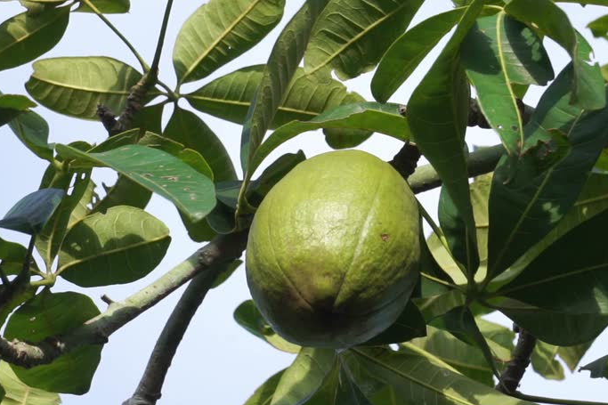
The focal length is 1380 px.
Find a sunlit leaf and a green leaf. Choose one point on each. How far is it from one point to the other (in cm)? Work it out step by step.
Sunlit leaf: at (154, 174), depth ≈ 77.5 cm
Green leaf: at (548, 168), depth ≈ 75.1 cm
Gap across the image ≈ 21.8 cm
Depth gap = 77.5 - 75.1 = 2.4 cm
Distance = sqrt(gap across the image^2 + depth gap^2) = sqrt(21.8^2 + 2.4^2) = 21.9 cm
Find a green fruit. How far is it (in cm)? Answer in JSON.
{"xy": [335, 250], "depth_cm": 73.4}
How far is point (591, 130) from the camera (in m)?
0.76
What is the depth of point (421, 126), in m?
0.77
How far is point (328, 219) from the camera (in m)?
0.74
